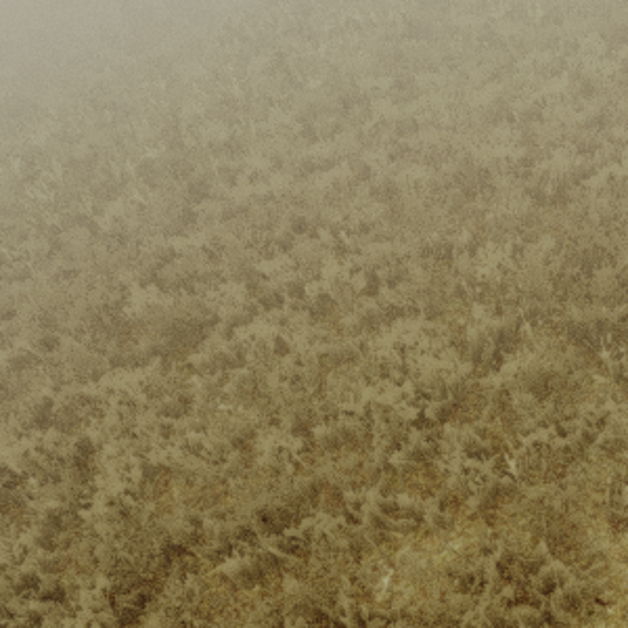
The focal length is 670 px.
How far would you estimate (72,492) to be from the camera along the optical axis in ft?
19.6

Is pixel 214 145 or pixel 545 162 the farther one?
pixel 214 145

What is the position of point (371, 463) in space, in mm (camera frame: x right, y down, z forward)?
(480, 1182, 5203)

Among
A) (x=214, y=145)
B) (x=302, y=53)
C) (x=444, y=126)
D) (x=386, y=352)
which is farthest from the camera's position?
(x=302, y=53)

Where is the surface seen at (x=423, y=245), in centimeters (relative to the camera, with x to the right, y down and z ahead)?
(122, -72, 714)

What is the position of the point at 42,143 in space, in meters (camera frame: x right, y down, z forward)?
(-4.60, -2.94, 12.63)

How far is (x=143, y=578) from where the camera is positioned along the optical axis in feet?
17.9

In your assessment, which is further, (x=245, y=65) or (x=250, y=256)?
(x=245, y=65)

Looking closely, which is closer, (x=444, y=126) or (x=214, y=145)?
(x=444, y=126)

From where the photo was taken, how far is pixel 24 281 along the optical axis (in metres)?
9.88

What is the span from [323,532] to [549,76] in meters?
6.63

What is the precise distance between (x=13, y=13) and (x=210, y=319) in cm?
1888

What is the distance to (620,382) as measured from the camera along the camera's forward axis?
5220mm

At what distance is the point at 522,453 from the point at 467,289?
2.09 metres

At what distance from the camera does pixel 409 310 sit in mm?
6421

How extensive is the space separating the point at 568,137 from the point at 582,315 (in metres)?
3.07

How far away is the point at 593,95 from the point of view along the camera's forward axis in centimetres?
798

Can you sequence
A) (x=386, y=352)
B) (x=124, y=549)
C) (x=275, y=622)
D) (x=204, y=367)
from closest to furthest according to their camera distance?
(x=275, y=622) → (x=124, y=549) → (x=386, y=352) → (x=204, y=367)

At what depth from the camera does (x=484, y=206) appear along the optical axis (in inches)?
279

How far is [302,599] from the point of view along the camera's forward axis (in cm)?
446

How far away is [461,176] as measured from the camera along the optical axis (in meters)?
7.82

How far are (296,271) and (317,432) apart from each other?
216cm

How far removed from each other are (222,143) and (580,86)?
5.14 meters
